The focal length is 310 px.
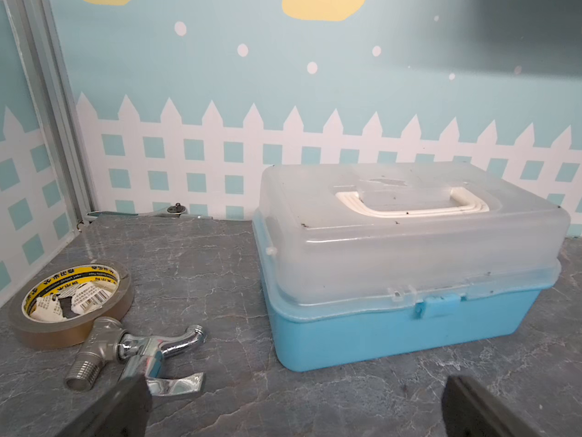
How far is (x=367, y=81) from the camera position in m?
0.44

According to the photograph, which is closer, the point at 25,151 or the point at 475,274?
the point at 475,274

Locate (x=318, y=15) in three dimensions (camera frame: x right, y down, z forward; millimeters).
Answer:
(35, -244, 400)

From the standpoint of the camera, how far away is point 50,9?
38.2 cm

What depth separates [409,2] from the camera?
1.306ft

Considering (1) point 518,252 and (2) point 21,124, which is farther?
(2) point 21,124

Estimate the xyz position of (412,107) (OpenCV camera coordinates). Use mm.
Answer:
(178, -151, 453)

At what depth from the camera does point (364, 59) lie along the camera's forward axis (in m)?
0.42

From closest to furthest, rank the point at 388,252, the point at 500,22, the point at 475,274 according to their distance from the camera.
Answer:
1. the point at 388,252
2. the point at 475,274
3. the point at 500,22

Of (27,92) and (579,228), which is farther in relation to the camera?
(579,228)

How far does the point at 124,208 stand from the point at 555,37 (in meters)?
0.67

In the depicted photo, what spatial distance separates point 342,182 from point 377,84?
0.728ft

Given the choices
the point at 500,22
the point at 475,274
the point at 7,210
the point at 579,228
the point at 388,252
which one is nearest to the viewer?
the point at 388,252

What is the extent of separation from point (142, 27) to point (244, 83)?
14.2cm

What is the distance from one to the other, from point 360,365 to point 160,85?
1.351 feet

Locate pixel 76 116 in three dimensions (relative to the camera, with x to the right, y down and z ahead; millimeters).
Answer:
(-304, -135, 438)

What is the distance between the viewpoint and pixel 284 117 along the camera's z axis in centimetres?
45.3

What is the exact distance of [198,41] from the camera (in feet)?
1.34

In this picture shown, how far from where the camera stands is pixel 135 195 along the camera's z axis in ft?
1.63

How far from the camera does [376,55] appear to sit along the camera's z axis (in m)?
0.42

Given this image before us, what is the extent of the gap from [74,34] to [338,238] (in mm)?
432

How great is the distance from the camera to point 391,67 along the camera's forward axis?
1.408 ft

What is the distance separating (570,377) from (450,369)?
10.9 cm
